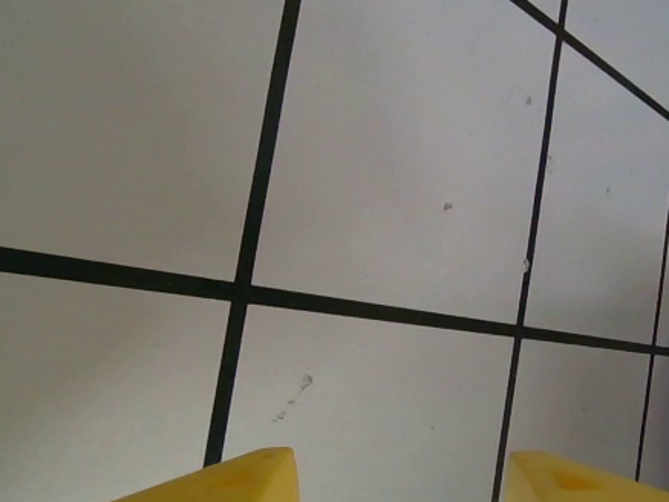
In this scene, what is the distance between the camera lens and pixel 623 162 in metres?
0.225

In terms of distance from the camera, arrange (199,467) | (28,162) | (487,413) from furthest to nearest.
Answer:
(487,413) → (199,467) → (28,162)

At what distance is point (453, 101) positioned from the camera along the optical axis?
165 mm

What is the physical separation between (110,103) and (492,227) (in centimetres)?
11.1

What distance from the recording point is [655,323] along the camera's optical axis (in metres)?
0.249

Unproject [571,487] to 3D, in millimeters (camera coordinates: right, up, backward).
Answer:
(30, -30, -74)

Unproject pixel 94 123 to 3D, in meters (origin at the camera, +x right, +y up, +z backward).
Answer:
(-0.042, 0.022, -0.110)

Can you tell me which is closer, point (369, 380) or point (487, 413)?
point (369, 380)

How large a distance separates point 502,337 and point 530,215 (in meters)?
0.040

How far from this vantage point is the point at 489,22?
0.173m

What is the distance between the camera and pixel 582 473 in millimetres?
77

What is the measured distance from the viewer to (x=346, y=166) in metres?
0.144

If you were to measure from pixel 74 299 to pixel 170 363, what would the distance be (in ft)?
0.072

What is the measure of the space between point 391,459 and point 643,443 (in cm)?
15.1

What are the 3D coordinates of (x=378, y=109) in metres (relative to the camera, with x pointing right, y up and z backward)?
(0.011, 0.035, -0.149)

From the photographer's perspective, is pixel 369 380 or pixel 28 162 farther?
pixel 369 380

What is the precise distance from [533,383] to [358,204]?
94 mm

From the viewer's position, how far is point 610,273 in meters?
0.222

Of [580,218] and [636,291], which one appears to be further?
[636,291]

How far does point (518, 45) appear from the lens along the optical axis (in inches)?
7.17

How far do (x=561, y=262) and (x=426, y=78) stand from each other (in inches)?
3.30

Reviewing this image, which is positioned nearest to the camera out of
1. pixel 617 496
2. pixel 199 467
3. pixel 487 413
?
pixel 617 496

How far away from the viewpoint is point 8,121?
102 millimetres
